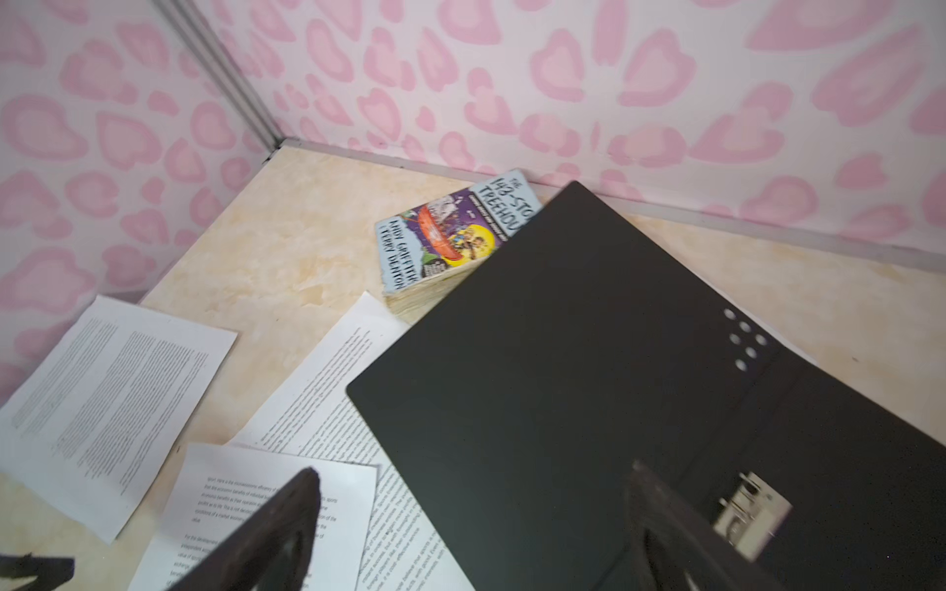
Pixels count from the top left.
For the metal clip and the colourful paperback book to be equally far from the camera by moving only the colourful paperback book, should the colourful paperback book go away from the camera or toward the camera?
toward the camera

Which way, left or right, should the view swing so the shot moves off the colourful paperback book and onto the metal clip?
right

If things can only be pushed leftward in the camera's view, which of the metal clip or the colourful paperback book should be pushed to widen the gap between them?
the colourful paperback book

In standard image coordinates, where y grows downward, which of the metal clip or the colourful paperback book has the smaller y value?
the colourful paperback book

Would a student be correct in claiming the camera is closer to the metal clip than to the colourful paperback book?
yes

